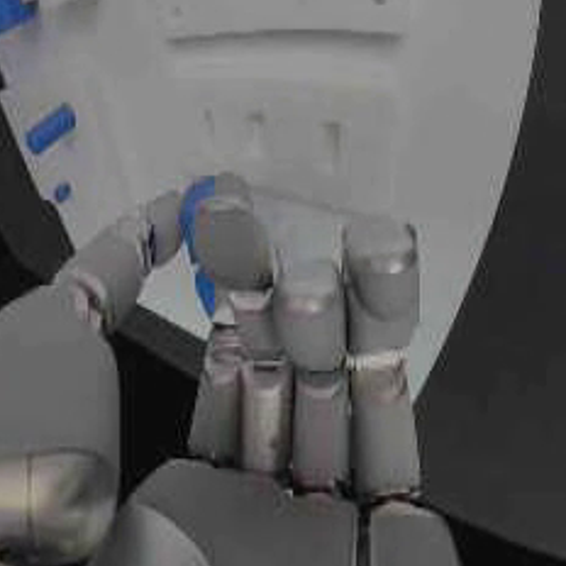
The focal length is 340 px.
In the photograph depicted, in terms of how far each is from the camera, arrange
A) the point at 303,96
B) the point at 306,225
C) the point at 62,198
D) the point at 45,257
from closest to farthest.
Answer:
1. the point at 303,96
2. the point at 306,225
3. the point at 62,198
4. the point at 45,257

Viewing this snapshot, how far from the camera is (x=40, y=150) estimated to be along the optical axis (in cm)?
17.3

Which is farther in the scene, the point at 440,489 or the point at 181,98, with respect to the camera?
the point at 440,489

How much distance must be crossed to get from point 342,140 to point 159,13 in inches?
3.94

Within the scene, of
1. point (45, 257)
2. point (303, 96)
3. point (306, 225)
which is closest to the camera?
point (303, 96)

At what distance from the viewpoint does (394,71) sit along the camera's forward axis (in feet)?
0.41

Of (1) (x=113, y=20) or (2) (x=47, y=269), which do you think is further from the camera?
(2) (x=47, y=269)

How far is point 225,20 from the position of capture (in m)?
0.13

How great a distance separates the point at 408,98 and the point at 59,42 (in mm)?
222

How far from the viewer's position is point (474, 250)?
15.5cm

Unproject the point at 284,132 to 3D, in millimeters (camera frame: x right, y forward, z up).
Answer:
(2, 151, 56)

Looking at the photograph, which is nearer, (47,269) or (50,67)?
(50,67)

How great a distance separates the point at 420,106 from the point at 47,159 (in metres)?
0.29

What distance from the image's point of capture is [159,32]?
14.7 cm

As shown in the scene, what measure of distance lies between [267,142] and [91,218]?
8.04 inches

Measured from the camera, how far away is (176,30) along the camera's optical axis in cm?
13.6

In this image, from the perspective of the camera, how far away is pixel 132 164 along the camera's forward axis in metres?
0.22

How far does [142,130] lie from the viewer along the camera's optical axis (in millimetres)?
193

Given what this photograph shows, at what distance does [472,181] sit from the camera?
0.452 feet

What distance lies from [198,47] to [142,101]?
55 mm

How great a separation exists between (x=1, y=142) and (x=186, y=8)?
1.191 feet

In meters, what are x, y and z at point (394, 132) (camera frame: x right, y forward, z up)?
(0.048, 0.132, 0.048)

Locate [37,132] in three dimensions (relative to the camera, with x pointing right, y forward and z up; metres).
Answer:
(-0.159, 0.169, 0.083)
